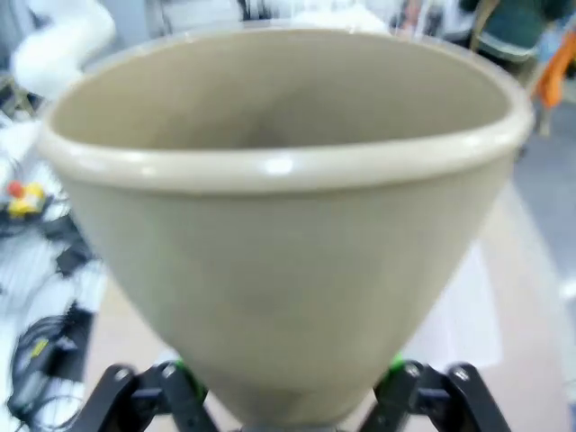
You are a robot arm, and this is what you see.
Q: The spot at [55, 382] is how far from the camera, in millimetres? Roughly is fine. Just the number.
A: 417
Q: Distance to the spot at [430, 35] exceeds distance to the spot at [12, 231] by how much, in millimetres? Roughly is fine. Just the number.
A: 1628
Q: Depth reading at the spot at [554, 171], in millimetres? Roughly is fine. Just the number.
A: 1778
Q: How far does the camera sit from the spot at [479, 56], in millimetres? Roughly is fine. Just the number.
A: 1325
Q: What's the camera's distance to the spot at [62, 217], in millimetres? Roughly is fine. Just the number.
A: 580
